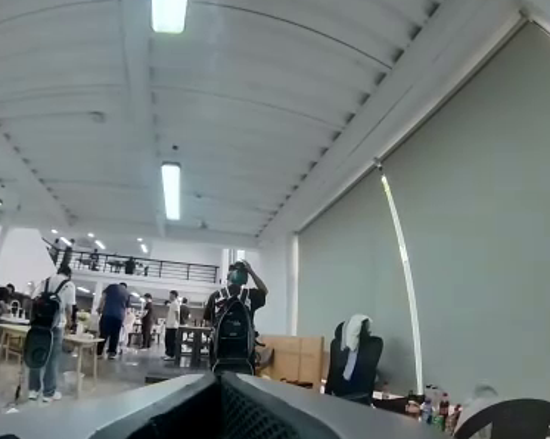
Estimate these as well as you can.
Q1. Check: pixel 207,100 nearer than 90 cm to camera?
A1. no

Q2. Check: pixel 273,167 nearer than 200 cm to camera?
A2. no

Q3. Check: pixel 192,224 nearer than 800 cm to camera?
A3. yes

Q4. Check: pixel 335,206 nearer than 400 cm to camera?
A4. yes

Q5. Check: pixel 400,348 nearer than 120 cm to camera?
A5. no

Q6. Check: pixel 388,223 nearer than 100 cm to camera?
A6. no

